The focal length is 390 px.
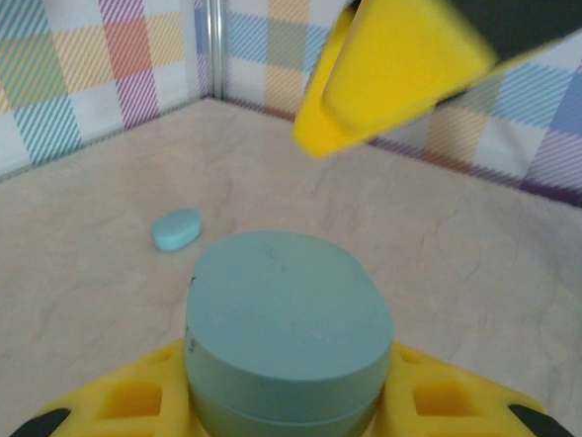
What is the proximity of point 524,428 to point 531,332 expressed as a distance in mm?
386

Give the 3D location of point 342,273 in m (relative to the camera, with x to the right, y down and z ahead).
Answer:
(0.010, 0.011, 0.079)

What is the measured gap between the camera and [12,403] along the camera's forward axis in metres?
0.284

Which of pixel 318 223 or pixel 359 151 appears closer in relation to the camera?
pixel 318 223

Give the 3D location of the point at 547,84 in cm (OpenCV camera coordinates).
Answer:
(38.7, -20.2, 58.5)

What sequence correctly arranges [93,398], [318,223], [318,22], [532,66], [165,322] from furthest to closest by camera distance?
[318,22]
[532,66]
[318,223]
[165,322]
[93,398]

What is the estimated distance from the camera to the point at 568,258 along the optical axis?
47.3cm

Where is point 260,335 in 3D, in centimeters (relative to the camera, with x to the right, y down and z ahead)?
(-0.5, 1.9, 6.2)

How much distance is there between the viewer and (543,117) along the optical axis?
60.7 centimetres

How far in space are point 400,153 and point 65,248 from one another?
0.588m

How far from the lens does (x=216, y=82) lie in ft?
2.802

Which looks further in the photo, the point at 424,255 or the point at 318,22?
the point at 318,22

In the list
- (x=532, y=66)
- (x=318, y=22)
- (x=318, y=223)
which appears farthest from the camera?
(x=318, y=22)

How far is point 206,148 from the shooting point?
63.8 centimetres

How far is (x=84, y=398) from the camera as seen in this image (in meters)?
0.062

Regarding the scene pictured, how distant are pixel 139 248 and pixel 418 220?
0.350m

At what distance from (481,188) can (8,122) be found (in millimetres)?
690

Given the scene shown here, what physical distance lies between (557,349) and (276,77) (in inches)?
26.42

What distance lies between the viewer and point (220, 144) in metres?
0.652

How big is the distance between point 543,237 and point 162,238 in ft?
1.559

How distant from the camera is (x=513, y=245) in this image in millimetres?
485

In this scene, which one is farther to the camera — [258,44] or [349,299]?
[258,44]

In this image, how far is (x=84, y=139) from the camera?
63.2 centimetres
